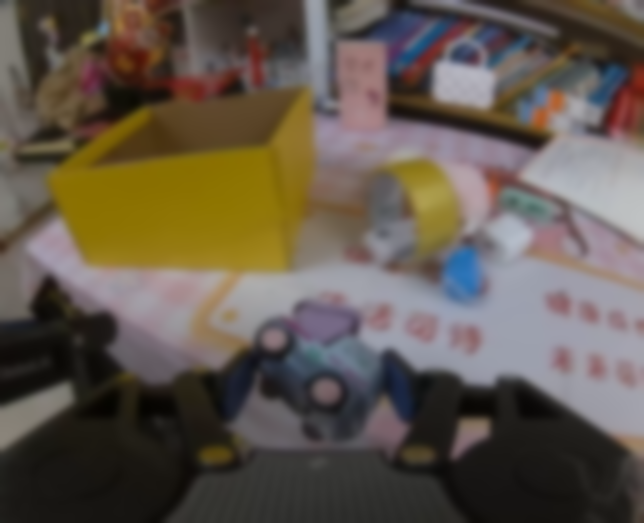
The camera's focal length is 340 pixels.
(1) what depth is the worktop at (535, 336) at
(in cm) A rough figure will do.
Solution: 24cm
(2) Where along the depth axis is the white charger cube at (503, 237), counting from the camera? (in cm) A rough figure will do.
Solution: 30cm
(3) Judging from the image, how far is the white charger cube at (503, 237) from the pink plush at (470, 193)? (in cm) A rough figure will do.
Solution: 6cm
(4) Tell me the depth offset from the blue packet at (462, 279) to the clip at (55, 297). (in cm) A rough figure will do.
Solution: -10cm
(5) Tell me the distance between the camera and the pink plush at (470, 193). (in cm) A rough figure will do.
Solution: 29cm
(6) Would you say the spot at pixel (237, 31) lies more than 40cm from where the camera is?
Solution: yes
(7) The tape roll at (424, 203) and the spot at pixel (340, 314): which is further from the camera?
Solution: the tape roll at (424, 203)
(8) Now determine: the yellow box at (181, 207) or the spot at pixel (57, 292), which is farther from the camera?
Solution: the yellow box at (181, 207)
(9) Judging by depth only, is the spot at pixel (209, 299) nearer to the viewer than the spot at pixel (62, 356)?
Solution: no
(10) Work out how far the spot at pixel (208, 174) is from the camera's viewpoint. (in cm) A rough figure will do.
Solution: 25cm
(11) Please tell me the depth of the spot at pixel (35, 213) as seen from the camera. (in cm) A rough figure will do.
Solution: 191cm
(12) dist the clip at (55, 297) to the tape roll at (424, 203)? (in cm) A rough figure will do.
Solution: 26cm
